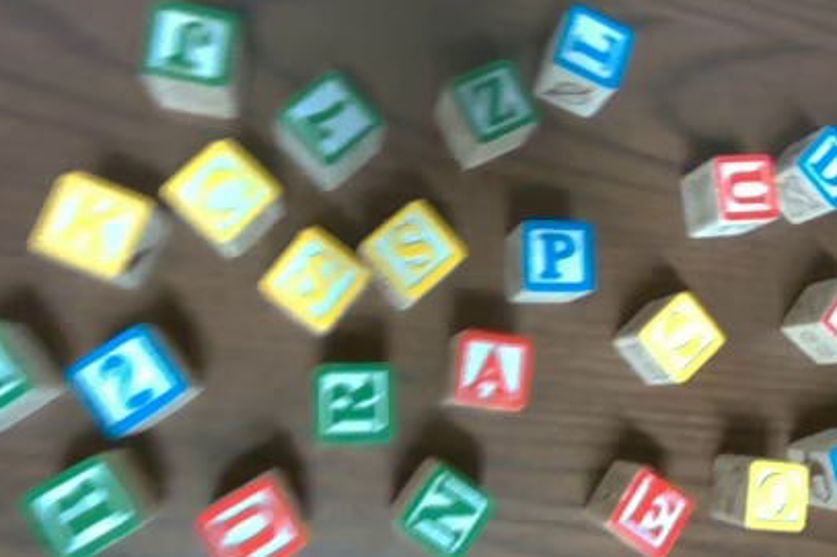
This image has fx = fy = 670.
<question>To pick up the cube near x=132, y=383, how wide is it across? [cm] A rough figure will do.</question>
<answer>3cm</answer>
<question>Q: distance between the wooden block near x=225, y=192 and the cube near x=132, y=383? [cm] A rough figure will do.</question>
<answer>8cm</answer>
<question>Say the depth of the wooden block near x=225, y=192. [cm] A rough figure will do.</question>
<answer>25cm</answer>
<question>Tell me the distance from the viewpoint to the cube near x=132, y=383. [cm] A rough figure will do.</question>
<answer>24cm</answer>
